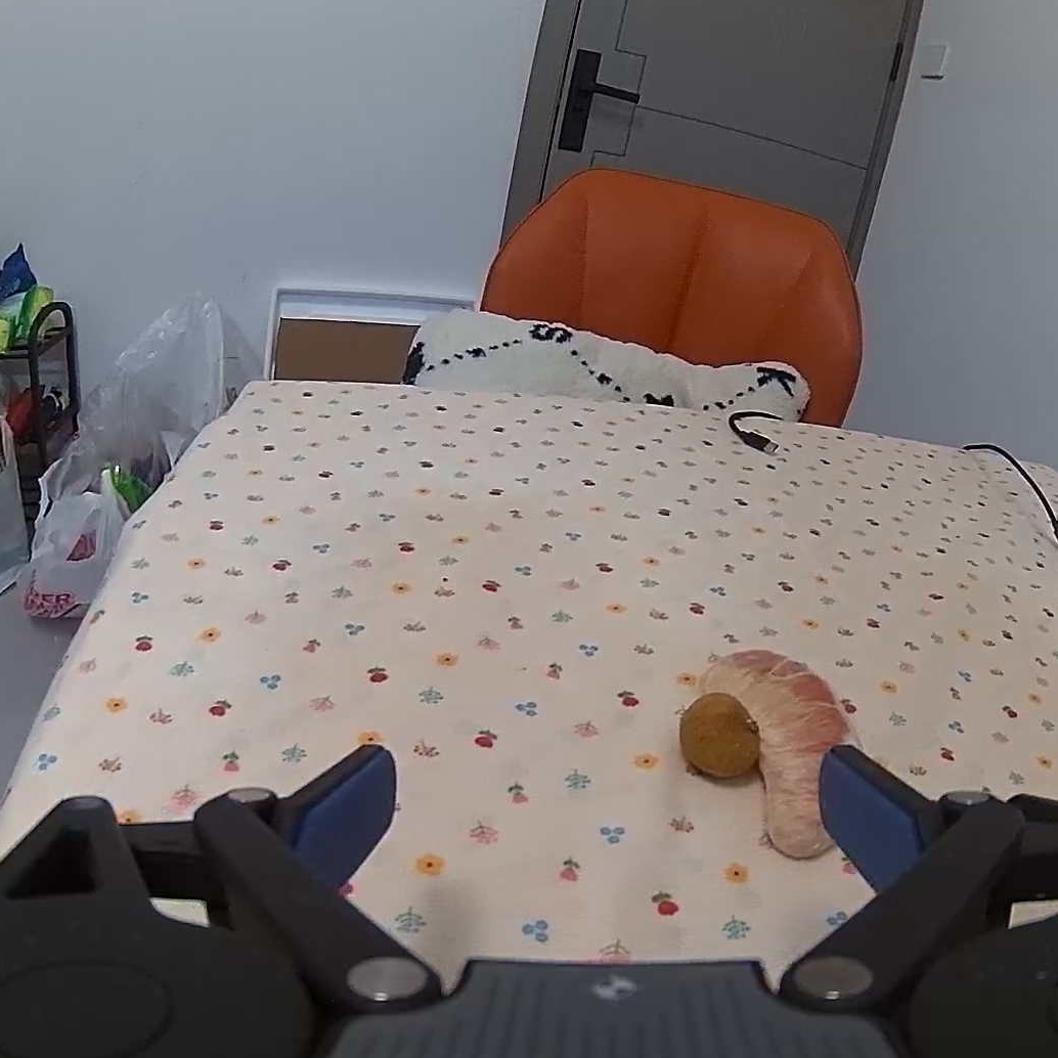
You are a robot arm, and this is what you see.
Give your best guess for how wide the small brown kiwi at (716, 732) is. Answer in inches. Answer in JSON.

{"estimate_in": 1.0}

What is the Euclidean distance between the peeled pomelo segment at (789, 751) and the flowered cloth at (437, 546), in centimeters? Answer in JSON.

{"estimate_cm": 17.8}

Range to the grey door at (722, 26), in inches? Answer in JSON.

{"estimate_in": 54.3}

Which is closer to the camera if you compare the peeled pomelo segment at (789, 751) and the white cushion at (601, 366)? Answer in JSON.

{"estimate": "peeled pomelo segment"}

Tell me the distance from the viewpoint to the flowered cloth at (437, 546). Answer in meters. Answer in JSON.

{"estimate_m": 0.334}

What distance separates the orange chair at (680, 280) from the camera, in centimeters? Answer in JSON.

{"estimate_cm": 95.1}

